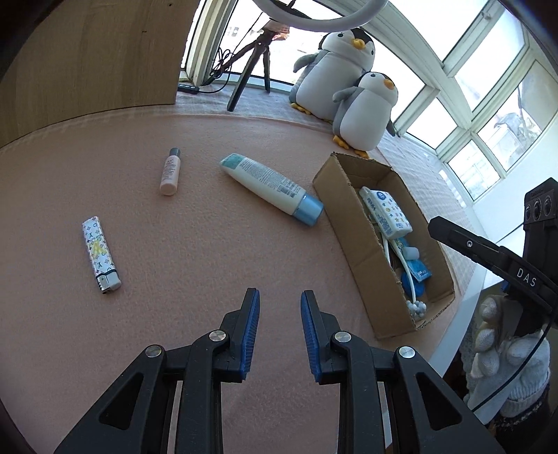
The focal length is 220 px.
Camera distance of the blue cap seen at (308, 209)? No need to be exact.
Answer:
roughly 27 centimetres
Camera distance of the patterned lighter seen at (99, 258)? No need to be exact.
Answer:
roughly 15 centimetres
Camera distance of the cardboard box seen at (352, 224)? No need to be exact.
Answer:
roughly 26 centimetres
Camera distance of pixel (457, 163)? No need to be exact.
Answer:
roughly 121 centimetres
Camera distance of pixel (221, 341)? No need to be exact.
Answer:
roughly 7 centimetres
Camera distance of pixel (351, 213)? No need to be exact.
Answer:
roughly 26 centimetres
